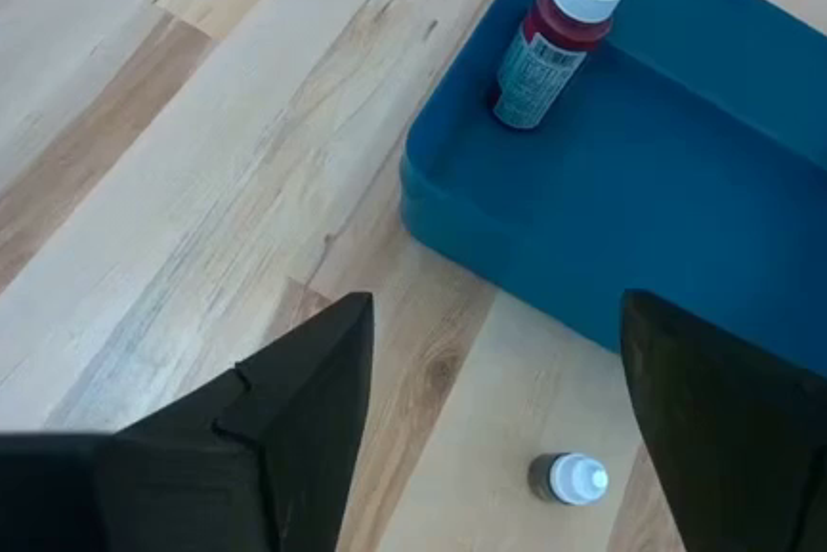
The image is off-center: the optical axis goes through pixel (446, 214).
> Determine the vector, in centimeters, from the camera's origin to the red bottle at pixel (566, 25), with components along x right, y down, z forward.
[4.9, -7.7, 25.1]
